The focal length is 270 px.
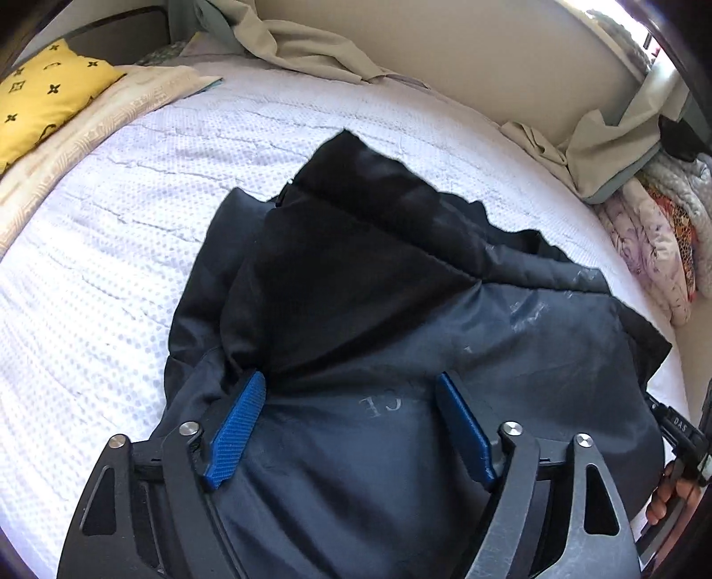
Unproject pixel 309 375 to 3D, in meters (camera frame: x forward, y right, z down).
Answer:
(0.110, -0.016, 0.030)

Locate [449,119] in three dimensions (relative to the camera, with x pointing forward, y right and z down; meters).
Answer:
(0.451, 0.212, -0.384)

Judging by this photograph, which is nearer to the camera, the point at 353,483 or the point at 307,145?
the point at 353,483

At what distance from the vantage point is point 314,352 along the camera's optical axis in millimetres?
107

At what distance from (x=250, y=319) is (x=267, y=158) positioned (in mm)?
217

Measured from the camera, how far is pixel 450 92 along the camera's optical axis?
1.833 ft

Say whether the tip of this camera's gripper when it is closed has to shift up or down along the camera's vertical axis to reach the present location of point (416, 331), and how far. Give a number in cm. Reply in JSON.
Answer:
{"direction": "up", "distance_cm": 2.2}

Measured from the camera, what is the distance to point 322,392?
0.364 feet

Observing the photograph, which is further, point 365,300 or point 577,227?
point 577,227

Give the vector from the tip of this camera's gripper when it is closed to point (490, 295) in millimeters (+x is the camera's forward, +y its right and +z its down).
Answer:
(8, 80, -39)

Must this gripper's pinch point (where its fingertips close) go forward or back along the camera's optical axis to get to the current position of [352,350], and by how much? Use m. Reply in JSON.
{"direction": "back", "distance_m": 0.021}

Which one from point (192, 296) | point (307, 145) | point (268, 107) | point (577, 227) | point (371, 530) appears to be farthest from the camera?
point (577, 227)

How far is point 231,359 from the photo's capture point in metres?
0.103

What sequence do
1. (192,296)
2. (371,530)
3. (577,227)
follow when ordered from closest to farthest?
(371,530)
(192,296)
(577,227)

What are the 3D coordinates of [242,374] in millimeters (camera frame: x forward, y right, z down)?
(101, -42, 28)

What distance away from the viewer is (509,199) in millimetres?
332

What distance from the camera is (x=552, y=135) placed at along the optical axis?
540mm

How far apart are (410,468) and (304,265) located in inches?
3.52

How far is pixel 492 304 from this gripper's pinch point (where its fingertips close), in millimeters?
87

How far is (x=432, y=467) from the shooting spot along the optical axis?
0.091 meters

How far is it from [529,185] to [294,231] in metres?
0.503

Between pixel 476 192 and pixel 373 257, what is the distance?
0.286 m

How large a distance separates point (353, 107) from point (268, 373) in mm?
414

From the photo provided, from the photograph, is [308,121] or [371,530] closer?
[371,530]

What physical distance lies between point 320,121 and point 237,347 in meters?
0.329

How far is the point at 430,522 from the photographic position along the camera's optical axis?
77mm

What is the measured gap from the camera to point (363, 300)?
10.9 cm
